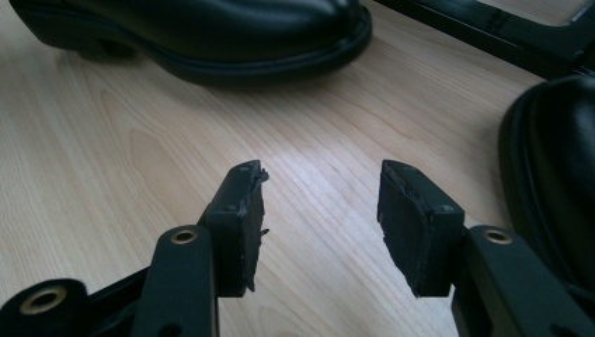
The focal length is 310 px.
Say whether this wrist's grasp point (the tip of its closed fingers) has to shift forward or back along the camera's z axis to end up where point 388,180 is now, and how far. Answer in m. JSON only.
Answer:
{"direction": "back", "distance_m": 0.019}

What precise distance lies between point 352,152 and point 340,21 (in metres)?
0.075

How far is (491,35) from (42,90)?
35.9 centimetres

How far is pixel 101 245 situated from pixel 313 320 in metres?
0.133

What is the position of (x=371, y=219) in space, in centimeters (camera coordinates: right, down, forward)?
(4.0, 2.8, 16.6)

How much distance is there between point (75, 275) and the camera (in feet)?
0.573

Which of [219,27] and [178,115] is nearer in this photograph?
[219,27]

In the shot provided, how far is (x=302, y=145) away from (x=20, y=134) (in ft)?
0.746

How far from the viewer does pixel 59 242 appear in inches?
7.37

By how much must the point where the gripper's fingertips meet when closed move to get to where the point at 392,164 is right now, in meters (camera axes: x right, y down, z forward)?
(0.021, -0.008, -0.017)

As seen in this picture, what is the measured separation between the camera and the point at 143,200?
193mm

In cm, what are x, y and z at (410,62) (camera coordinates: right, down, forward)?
(8.2, -7.6, 21.9)

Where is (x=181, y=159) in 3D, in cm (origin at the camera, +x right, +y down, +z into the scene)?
(-7.7, -0.6, 20.5)

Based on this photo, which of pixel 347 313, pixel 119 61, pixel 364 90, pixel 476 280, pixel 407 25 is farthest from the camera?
pixel 119 61

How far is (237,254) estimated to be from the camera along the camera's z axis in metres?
0.072

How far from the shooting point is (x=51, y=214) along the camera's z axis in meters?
0.198

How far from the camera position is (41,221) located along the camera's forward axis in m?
0.197

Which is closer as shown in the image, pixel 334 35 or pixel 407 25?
pixel 334 35

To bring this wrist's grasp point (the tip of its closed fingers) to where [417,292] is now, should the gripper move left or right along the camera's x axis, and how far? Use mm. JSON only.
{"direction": "right", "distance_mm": 22}

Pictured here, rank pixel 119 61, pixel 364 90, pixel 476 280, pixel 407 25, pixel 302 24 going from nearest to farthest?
pixel 476 280, pixel 302 24, pixel 364 90, pixel 407 25, pixel 119 61

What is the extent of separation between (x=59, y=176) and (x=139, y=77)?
9.7 centimetres

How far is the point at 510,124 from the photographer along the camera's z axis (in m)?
0.150

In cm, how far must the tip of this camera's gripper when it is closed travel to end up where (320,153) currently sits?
8.1

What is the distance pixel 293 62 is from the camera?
0.180 meters

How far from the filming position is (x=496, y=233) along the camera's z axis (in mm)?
68

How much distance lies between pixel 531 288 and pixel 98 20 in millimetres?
270

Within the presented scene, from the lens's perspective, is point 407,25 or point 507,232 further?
point 407,25
